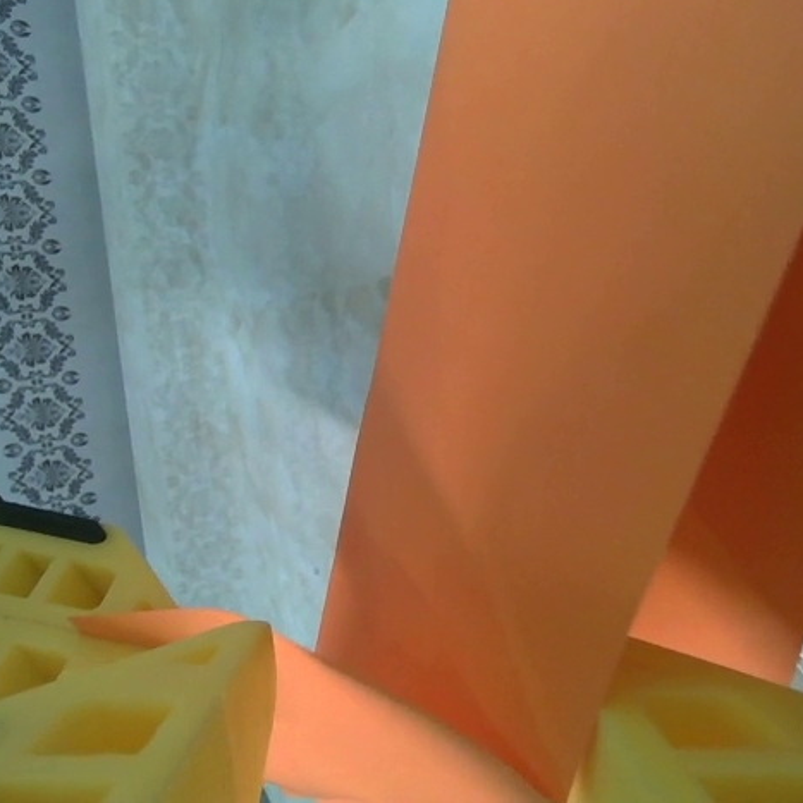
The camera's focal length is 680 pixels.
Query: The orange paper seen at (631, 136): nearer than 3.1 cm to the end effector's fingertips?
1: No
2: Yes
Result: 1
